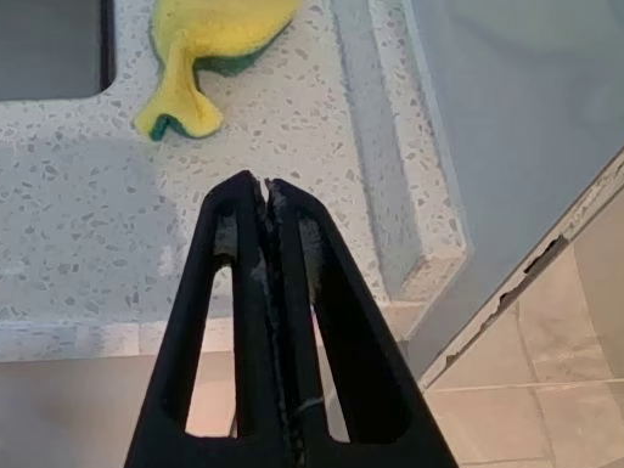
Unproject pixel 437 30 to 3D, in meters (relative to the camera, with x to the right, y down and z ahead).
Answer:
(0.044, -0.075, 0.303)

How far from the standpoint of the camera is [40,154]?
0.310 m

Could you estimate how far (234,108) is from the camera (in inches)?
13.32

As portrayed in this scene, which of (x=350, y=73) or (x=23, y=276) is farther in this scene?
(x=350, y=73)

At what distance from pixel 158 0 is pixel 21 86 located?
296 mm

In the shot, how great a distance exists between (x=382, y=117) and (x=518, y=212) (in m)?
0.078

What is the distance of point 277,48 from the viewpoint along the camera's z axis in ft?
1.175

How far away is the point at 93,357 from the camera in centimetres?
29.6

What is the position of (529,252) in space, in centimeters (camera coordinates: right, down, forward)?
(6.4, 0.6, 25.2)

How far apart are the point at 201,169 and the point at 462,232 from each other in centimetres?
10.5

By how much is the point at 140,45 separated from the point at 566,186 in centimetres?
19.9

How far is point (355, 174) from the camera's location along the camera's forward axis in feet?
1.102

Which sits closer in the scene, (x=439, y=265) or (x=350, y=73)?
(x=439, y=265)

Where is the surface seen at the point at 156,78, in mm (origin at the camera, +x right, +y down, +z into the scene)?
(-68, -67, 338)

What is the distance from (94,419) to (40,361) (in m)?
0.082

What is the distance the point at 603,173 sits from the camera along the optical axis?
0.215 metres

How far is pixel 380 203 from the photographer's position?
12.59 inches

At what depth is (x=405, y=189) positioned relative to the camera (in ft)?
0.973

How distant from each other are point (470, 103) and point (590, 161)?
7.0 cm

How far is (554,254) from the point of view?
0.827 feet
